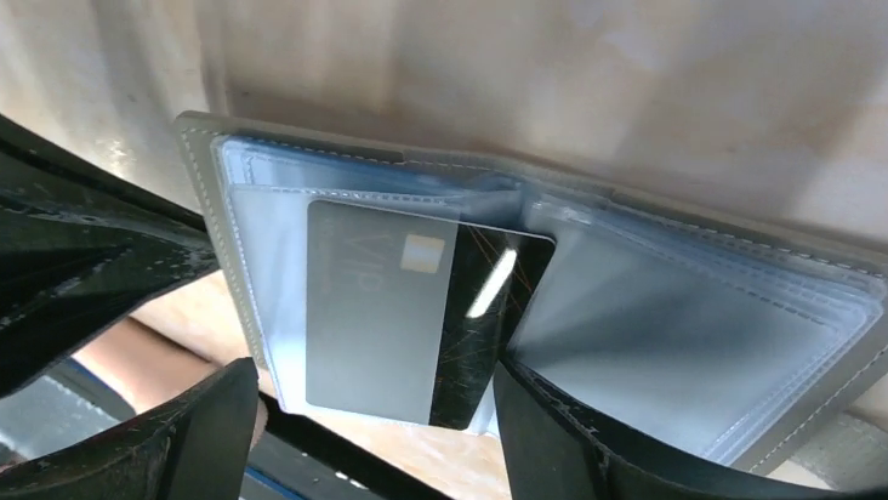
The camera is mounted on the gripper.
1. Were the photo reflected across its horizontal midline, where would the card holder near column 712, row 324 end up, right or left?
right
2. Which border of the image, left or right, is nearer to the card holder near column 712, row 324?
right
